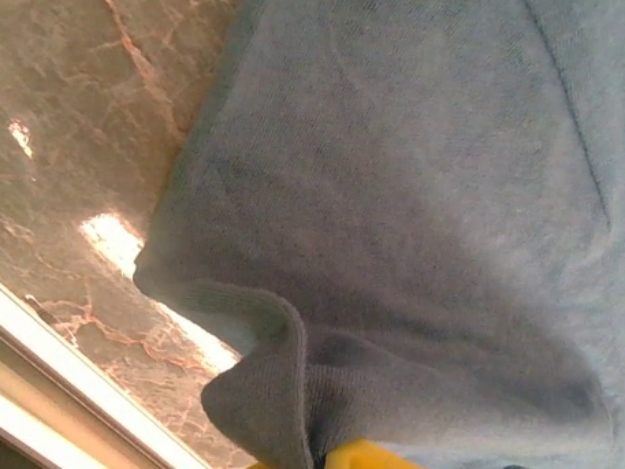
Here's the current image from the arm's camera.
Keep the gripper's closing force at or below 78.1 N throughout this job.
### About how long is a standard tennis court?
About 23.8 metres (78 feet)

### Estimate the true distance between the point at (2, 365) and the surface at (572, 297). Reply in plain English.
Straight-line distance, the point at (2, 365) to the surface at (572, 297): 153 mm.

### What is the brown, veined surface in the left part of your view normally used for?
As a countertop or floor

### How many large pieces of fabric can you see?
Just one

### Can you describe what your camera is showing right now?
A large piece of blue-grey fabric fills most of the view, with its lower edge curled and folded. It lies on a glossy brown surface with pale, reddish veins and bright reflections. A pale strip runs along the lower left, and something yellow shows at the bottom edge.

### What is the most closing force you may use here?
78.1 N

